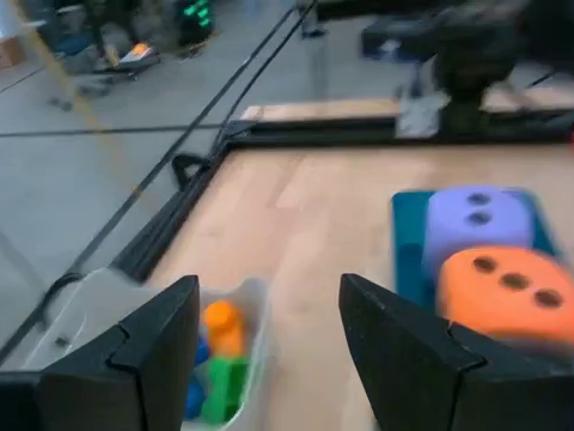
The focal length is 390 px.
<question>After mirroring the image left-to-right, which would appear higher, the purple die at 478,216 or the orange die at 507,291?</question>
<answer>the purple die</answer>
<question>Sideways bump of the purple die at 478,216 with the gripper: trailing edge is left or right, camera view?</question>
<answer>left</answer>
